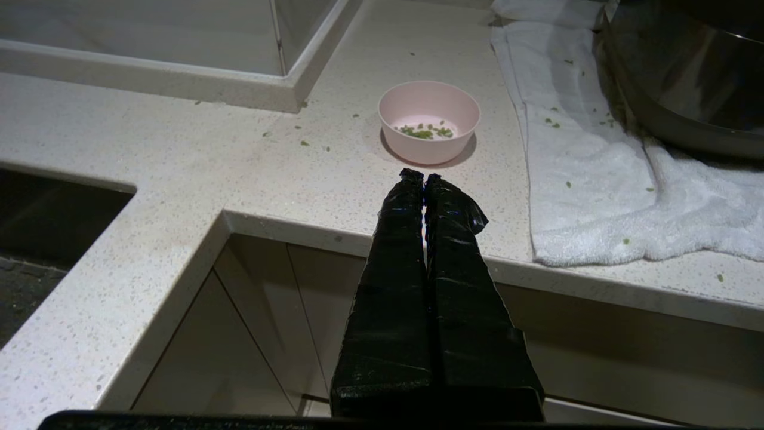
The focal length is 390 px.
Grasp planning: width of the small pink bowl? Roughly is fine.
Approx. 115 mm.

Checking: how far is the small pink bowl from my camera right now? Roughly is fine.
Approx. 499 mm.

